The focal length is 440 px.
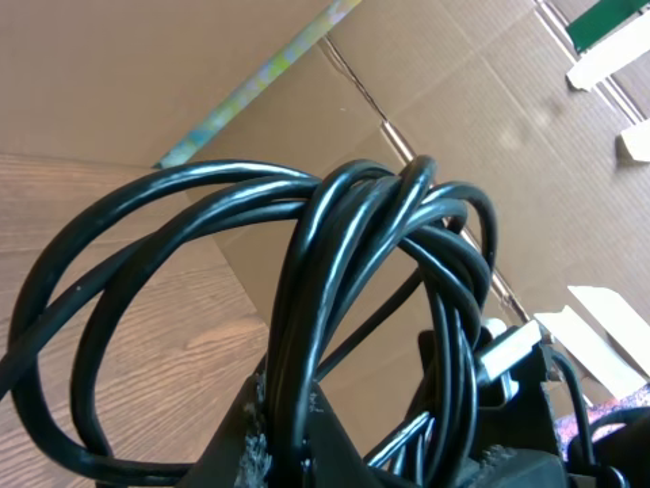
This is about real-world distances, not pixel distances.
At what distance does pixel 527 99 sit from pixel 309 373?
31.27 inches

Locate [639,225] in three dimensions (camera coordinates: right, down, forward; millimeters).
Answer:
(485, -28, 715)

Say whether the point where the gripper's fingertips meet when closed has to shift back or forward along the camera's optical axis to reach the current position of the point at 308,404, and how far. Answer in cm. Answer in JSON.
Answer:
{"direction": "back", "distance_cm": 1.8}

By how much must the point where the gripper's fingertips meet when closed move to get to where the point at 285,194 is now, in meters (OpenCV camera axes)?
(-0.001, -0.045, 0.006)

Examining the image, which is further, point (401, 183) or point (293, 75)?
point (293, 75)

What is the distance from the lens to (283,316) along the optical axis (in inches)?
3.45

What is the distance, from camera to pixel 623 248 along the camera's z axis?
72.5 cm

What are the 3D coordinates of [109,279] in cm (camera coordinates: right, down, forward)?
(-4.9, 0.8, 9.6)

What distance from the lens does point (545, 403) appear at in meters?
0.222

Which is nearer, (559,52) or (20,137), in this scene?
(20,137)

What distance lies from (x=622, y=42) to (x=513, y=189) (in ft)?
0.854

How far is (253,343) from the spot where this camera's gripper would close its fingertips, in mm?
802

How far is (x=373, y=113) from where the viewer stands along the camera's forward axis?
32.89 inches

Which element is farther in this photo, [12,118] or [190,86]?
[190,86]

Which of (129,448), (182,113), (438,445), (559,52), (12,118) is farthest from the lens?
(182,113)

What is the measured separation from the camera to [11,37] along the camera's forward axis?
474 mm

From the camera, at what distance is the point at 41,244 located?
582 mm

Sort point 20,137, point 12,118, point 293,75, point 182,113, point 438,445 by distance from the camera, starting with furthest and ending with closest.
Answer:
point 293,75 → point 182,113 → point 20,137 → point 12,118 → point 438,445

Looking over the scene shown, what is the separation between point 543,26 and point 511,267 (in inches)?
15.57

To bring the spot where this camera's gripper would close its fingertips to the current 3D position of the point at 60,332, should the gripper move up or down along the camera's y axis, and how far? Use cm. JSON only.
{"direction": "down", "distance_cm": 7.9}

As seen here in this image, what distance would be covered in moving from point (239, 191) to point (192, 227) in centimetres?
1.3

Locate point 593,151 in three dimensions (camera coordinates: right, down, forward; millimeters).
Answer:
(423, -147, 727)

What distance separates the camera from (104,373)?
0.553m

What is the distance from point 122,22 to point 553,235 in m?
0.725

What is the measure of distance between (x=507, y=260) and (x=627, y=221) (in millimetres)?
182

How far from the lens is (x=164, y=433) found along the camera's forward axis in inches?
22.80

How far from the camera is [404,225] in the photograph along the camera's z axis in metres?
0.098
